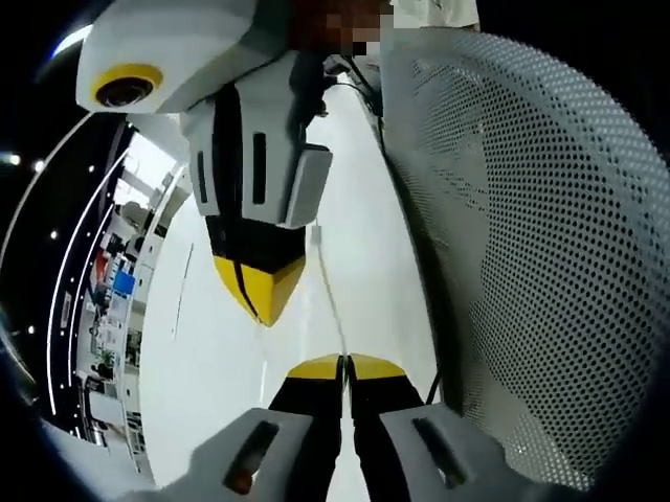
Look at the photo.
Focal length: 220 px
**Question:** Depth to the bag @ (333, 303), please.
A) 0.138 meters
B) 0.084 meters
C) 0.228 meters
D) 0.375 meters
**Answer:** C

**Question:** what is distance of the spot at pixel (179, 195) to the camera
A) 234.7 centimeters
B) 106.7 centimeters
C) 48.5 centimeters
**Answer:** A

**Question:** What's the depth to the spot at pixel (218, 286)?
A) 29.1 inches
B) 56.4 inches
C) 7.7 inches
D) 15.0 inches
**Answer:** D

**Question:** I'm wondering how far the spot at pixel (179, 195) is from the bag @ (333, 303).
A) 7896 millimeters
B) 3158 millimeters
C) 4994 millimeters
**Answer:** B

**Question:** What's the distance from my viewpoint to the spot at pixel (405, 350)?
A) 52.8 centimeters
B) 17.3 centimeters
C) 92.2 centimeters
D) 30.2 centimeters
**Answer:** B

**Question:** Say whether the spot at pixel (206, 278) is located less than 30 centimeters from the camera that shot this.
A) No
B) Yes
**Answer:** A

